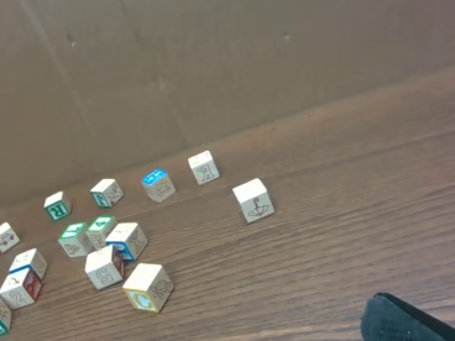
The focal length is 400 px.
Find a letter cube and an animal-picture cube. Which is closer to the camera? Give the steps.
Letter cube: at (148, 284), depth ≈ 35.7 cm
Animal-picture cube: at (105, 263), depth ≈ 41.4 cm
Compare the depths: 35.7 < 41.4
Answer: letter cube
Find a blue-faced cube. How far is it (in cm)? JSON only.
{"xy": [157, 184], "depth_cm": 53.2}
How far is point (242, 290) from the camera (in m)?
0.342
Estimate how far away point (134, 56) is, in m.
0.598
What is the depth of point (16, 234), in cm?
64.7
